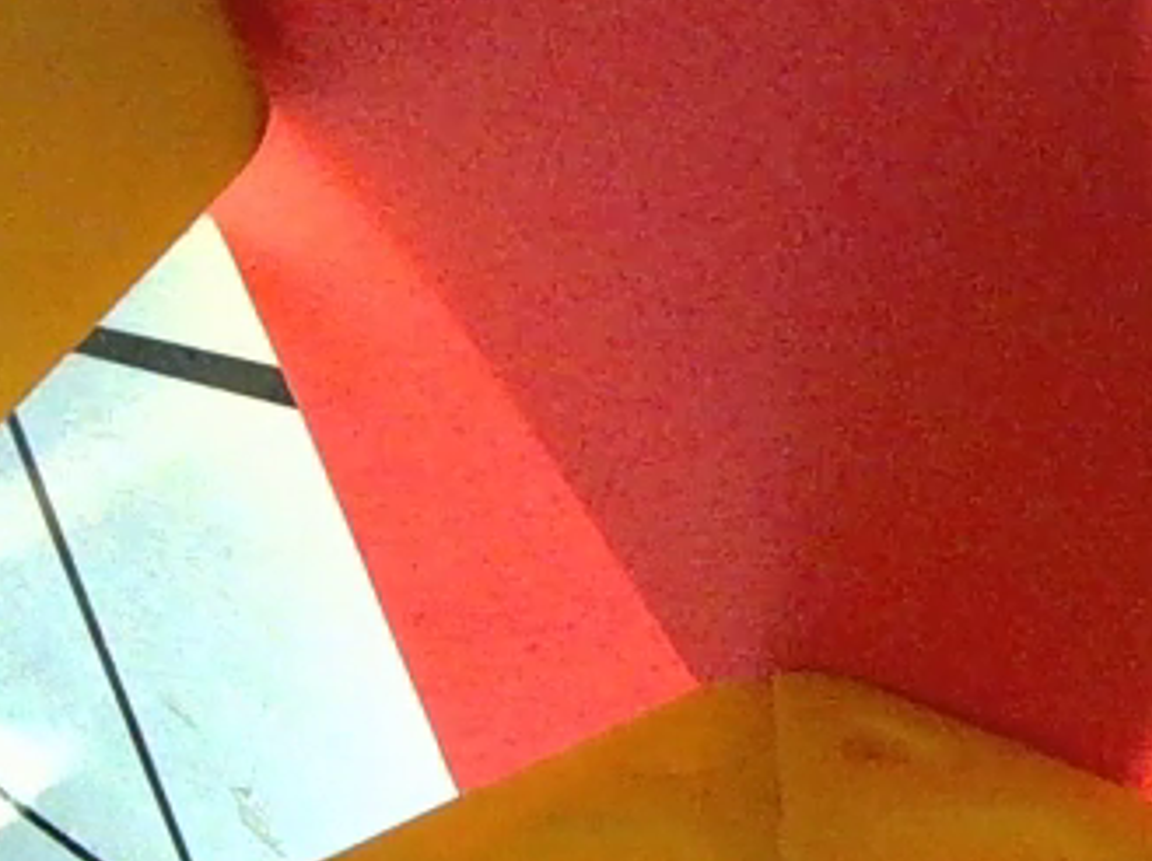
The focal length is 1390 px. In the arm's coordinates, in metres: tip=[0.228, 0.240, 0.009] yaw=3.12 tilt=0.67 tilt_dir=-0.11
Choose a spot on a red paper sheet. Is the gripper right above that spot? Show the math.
Red paper sheet: at (891, 194)
Spot straight below the gripper: (775, 752)
Offset right in the image ≈ 0.010 m
Offset up in the image ≈ 0.044 m
Image right, in the arm's axes = (cos(yaw), sin(yaw)) = (cos(3.12), sin(3.12)) = (-1.000, 0.022)
Image up, in the arm's axes = (-sin(yaw), cos(yaw)) = (-0.022, -1.000)
Move = offset right × image right + offset up × image up = 0.010 × (-1.000, 0.022) + 0.044 × (-0.022, -1.000) = (-0.011, -0.044) m
New position = tip + move = (0.228, 0.240) + (-0.011, -0.044) = (0.217, 0.196) m
Length of the move = √((-0.011)² + (-0.044)²) = 0.045 m
Lined up (within 0.02 m)? 0.045 ≥ 0.02, so no
